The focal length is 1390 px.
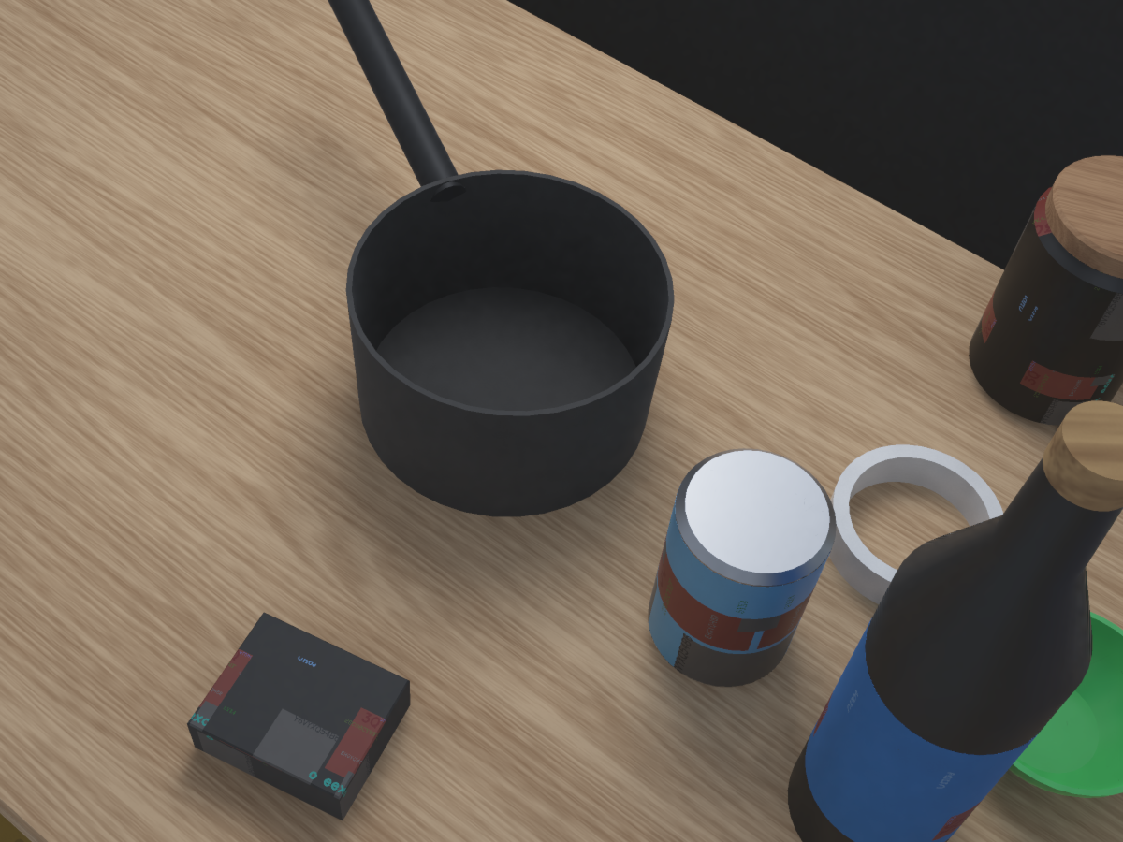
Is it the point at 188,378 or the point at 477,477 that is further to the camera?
the point at 188,378

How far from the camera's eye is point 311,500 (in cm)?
74.4

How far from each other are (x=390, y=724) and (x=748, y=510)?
0.20 meters

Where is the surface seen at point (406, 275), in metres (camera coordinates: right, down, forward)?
(-0.089, -0.083, 0.794)

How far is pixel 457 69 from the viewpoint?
0.96m

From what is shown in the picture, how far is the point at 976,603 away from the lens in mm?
479

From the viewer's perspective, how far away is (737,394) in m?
0.81

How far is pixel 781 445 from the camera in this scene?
78.8 centimetres

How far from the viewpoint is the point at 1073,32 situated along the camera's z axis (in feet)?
3.28

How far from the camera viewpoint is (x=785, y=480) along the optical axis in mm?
640

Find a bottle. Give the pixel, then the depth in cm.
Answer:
(966, 654), 48.6 cm

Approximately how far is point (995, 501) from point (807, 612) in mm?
121

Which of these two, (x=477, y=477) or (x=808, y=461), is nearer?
(x=477, y=477)

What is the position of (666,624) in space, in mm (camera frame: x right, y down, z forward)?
(51, 99, 677)

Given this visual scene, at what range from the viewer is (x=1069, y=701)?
701 millimetres

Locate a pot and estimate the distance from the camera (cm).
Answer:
(498,320), 82.3 cm

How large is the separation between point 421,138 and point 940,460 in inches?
13.28

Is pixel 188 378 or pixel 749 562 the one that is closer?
pixel 749 562

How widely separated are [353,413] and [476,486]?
3.92 inches
